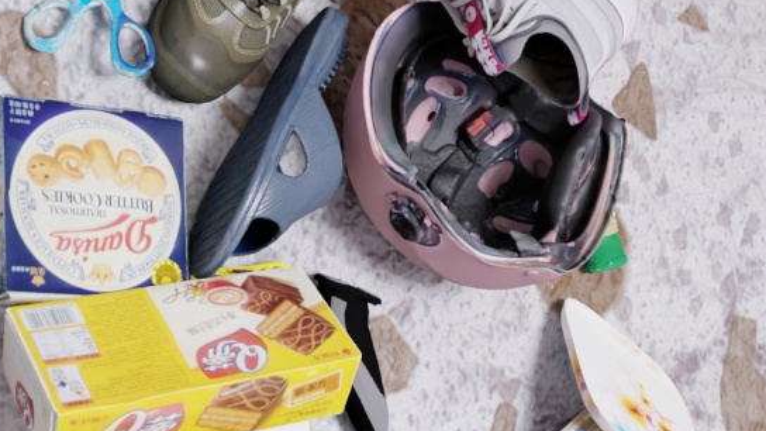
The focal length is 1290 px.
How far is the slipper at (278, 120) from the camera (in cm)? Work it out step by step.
Edge pixels: (345, 15), (192, 276)
True span parallel to the image plane ≈ 23.7 cm
Span in the image = √((345 − 192)² + (276 − 15)²) = 303 px
Distance from the camera = focal length × true span / span in the image = 1290 × 23.7 / 303 = 100.9 cm
